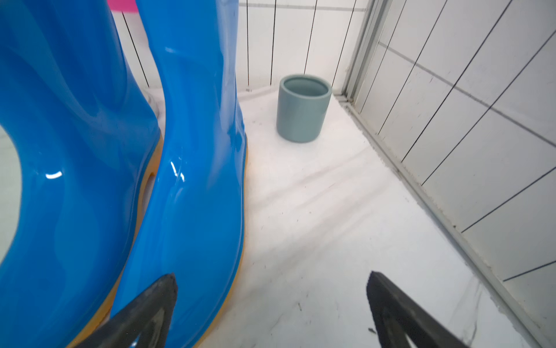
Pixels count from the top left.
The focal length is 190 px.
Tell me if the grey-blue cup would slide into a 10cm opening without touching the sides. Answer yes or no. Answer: yes
